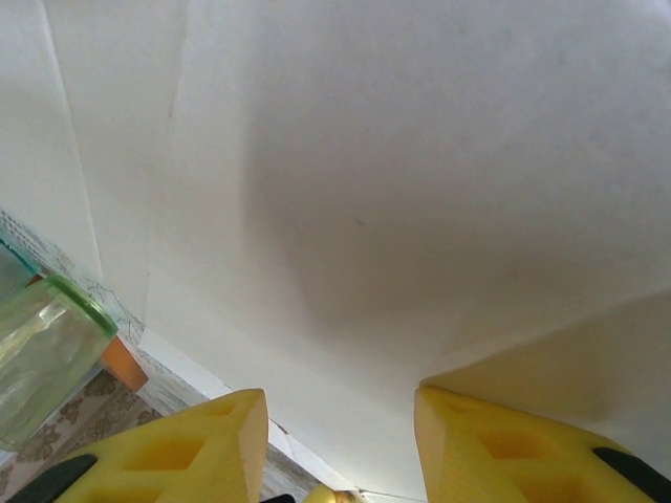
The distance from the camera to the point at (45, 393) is 256 mm.
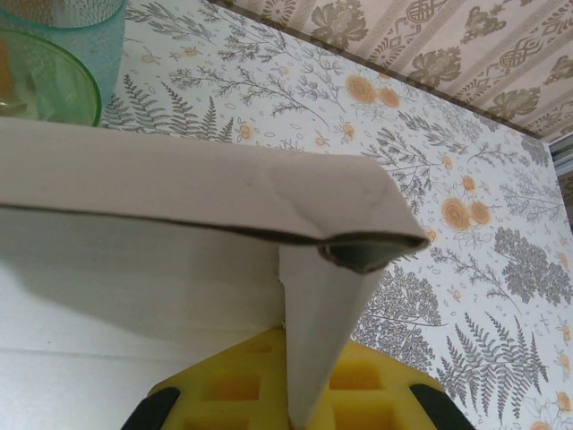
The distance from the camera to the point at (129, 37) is 314 mm.
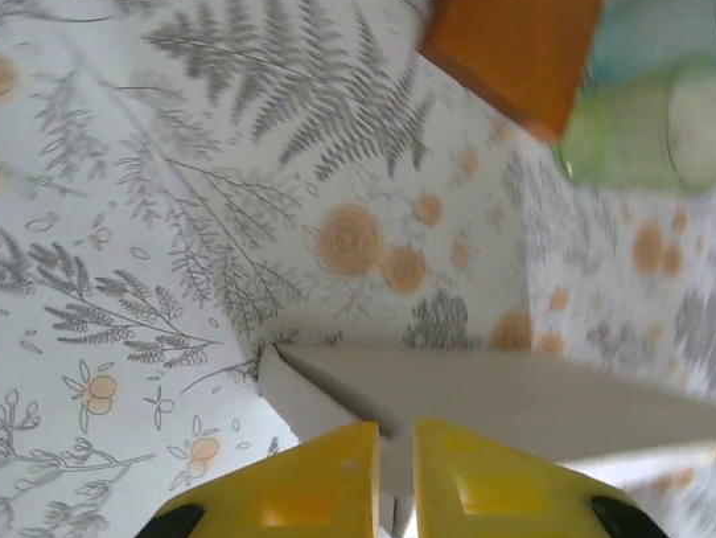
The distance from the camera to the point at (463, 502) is 72 mm.
